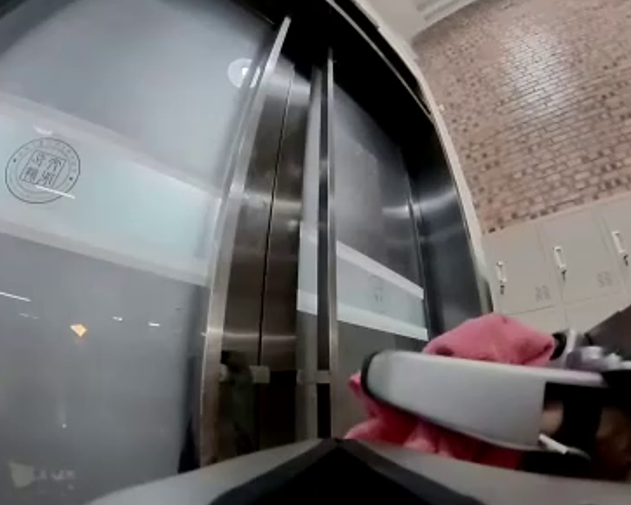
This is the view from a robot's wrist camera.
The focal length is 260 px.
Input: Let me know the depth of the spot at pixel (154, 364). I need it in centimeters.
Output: 34cm, roughly.
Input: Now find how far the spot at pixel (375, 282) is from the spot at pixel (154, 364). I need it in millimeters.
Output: 703mm or so.
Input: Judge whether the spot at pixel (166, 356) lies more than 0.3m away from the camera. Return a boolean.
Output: True
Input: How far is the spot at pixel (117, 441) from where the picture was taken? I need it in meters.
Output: That's 0.26m.
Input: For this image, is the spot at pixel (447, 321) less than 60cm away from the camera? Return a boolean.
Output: False
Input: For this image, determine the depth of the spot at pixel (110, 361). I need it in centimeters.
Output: Its depth is about 30cm.
